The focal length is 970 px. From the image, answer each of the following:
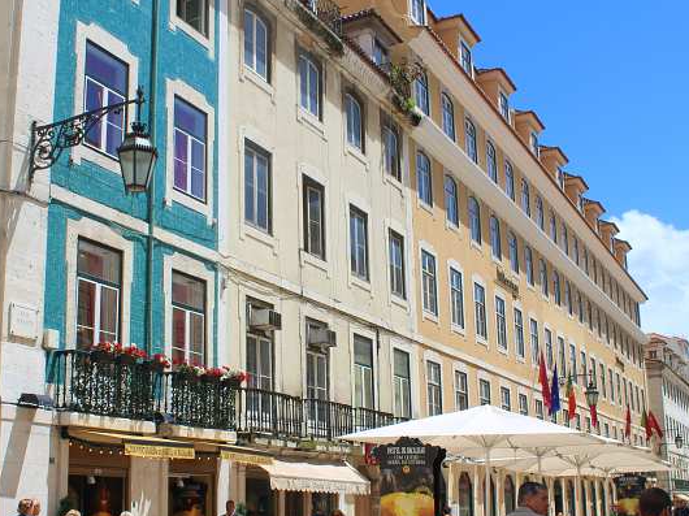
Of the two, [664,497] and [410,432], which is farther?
[410,432]

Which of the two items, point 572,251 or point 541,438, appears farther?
point 572,251

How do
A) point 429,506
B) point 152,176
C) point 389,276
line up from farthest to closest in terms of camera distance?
1. point 389,276
2. point 152,176
3. point 429,506

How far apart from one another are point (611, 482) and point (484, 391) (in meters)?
20.4

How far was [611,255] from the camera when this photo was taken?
171 feet

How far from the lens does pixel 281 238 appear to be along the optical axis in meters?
19.9

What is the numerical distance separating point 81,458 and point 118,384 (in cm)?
117

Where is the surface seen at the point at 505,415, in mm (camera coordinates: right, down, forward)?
(2173, 2128, 13102)

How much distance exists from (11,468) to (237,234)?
699 cm

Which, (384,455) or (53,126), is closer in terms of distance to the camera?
(384,455)

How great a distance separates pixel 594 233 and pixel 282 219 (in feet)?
100

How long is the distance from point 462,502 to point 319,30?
559 inches

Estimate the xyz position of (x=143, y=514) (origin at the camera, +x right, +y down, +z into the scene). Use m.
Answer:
(-3.08, 3.94, 14.94)

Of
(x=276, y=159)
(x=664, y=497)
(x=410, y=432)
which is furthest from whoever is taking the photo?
(x=276, y=159)

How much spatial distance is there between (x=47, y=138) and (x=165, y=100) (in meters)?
3.30

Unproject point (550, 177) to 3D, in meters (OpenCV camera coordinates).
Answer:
(8.54, -3.34, 40.28)

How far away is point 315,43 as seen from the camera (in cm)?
2242

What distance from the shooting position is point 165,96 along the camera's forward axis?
1700 cm

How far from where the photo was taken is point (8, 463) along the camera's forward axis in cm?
1260

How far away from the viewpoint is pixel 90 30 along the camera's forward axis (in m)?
15.5

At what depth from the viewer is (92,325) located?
14609 millimetres

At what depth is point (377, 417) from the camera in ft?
73.9

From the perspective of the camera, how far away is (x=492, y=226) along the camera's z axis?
33.4m
